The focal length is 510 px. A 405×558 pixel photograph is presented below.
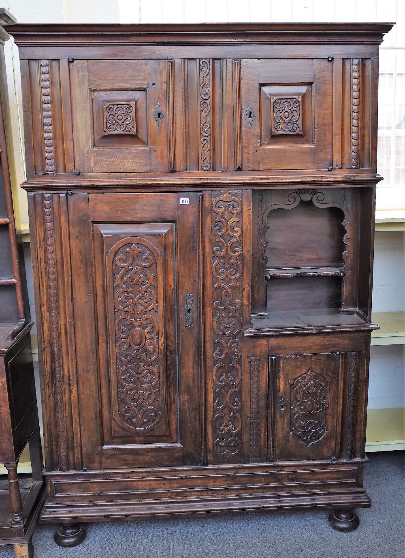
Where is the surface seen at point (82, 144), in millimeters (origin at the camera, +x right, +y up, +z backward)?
(-520, 583, -2201)

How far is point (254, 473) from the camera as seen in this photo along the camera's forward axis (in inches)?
97.4

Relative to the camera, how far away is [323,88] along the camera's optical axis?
7.36ft

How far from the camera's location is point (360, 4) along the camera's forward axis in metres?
3.10

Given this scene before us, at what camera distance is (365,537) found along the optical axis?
2508 mm

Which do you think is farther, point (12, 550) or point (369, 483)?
point (369, 483)

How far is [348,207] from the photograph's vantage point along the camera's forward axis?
8.16ft

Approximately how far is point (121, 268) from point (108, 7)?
159 centimetres

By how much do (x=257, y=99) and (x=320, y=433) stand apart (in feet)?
5.29

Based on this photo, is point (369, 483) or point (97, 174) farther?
point (369, 483)

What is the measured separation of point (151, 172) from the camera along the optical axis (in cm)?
223

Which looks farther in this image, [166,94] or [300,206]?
[300,206]

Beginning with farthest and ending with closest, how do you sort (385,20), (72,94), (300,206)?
1. (385,20)
2. (300,206)
3. (72,94)

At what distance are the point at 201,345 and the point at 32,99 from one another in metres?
1.31

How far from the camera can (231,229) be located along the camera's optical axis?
230 cm

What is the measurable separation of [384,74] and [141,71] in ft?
5.84

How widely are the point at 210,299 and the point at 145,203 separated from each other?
1.74 ft

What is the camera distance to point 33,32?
2.09 meters

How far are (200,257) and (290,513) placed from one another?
58.2 inches

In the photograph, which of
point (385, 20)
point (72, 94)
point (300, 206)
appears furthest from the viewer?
point (385, 20)

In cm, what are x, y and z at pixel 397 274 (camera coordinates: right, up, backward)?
(129, 3, -333)

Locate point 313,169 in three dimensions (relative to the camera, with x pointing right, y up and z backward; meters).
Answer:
(0.50, 0.49, -2.29)

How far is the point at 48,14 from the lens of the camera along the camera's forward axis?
2.77 metres
